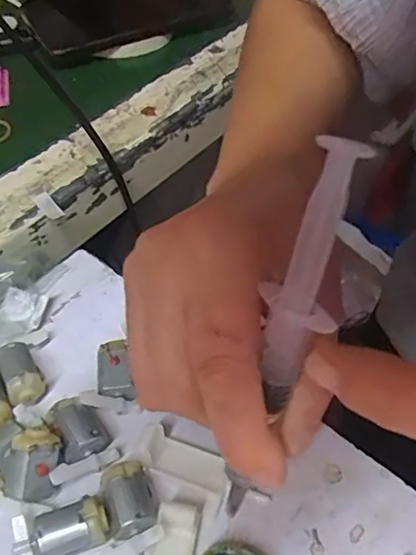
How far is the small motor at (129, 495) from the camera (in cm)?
22.8
